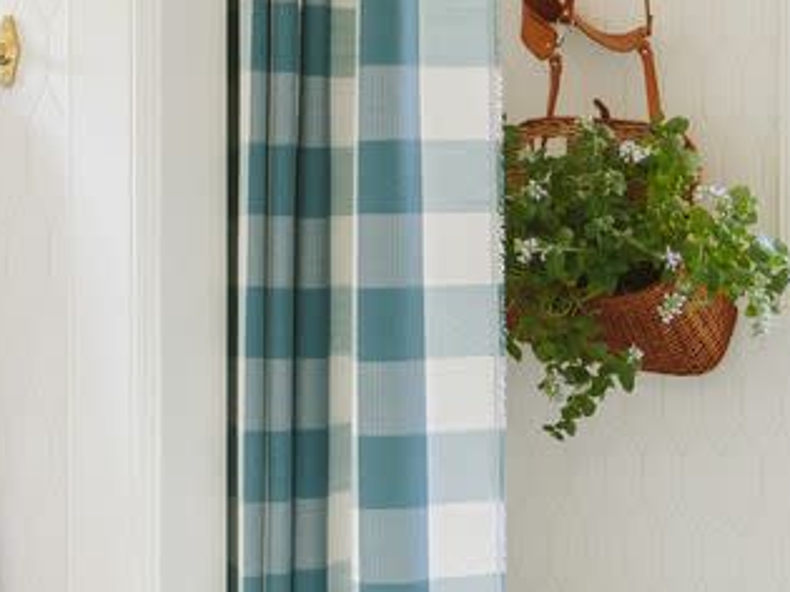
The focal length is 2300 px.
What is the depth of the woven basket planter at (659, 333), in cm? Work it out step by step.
Edges: (596, 319), (736, 333)
Actual span ≈ 23.2 cm
Span in the image = √((736 − 596)² + (333 − 319)²) = 141 px
Distance from the camera = focal length × actual span / span in the image = 2300 × 23.2 / 141 = 378.4 cm
